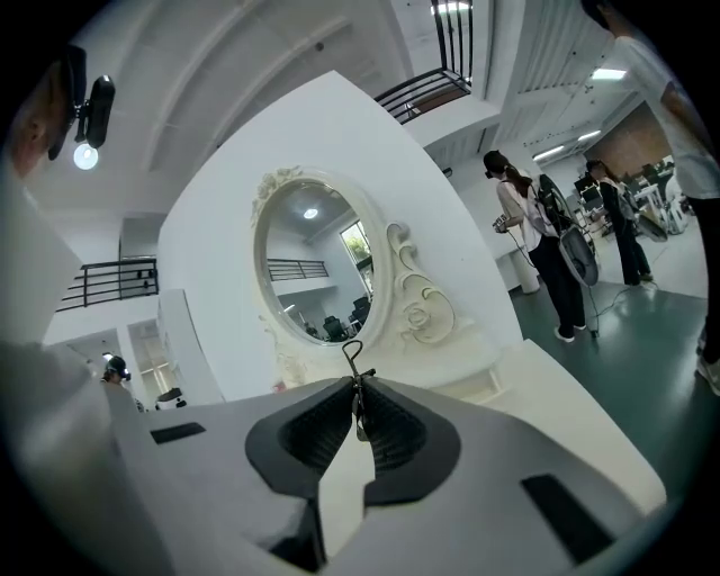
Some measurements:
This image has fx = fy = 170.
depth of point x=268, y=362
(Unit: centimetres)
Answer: 66.3 cm, roughly.
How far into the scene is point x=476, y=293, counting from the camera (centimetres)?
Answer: Somewhere near 37.4 cm.
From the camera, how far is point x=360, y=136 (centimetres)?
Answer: Estimated at 42.3 cm.
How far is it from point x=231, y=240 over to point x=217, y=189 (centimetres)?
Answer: About 42.8 cm apart.
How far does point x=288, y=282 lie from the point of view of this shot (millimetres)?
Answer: The depth is 594 mm.
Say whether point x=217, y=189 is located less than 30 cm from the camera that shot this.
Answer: No.
